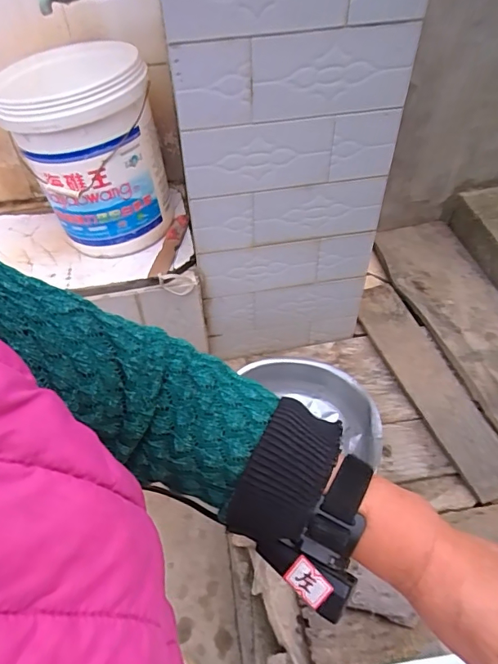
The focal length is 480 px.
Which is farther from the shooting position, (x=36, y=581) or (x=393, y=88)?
(x=393, y=88)

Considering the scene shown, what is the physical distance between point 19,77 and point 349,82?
28.33 inches

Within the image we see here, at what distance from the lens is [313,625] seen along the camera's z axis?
87.5cm

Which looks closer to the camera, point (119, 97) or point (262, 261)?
point (119, 97)

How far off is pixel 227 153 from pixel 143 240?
0.331 m

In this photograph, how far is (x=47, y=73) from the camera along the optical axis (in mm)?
1014

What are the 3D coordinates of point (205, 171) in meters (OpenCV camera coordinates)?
(-0.080, -0.297, 0.866)

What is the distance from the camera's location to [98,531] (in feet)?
0.569

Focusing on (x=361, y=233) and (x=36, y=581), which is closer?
(x=36, y=581)

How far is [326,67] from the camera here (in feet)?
2.536

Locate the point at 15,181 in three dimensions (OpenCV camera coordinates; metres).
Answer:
(-0.611, -0.394, 1.213)

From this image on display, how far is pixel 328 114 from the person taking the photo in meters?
0.831

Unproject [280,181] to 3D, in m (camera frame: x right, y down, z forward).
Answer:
(0.060, -0.295, 0.919)

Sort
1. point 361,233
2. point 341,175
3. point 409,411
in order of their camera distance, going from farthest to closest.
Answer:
point 409,411 → point 361,233 → point 341,175

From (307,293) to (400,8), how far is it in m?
0.601

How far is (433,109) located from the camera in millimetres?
1383

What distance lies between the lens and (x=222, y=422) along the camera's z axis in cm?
31.0

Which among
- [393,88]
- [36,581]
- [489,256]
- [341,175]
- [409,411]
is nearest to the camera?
[36,581]

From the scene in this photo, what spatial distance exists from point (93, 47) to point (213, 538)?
1.217m

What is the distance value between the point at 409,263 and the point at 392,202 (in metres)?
0.197

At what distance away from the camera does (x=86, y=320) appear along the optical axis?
0.278 m

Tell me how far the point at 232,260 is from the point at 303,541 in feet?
2.565

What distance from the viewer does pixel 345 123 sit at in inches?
33.59
